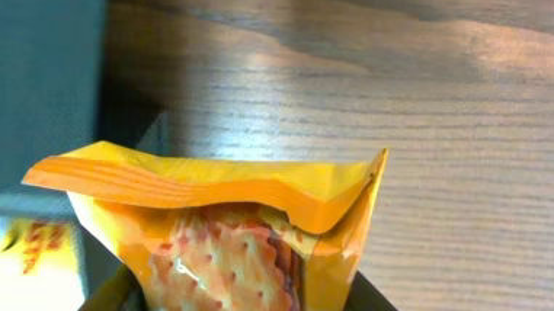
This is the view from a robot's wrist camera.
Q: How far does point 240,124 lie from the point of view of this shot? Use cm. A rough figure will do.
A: about 18 cm
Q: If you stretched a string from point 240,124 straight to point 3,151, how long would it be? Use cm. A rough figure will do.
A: about 10 cm
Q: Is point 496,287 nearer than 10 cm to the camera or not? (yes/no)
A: no
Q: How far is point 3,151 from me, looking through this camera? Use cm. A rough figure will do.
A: about 10 cm
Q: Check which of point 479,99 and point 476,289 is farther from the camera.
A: point 476,289
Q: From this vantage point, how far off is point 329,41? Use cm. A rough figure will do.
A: about 17 cm
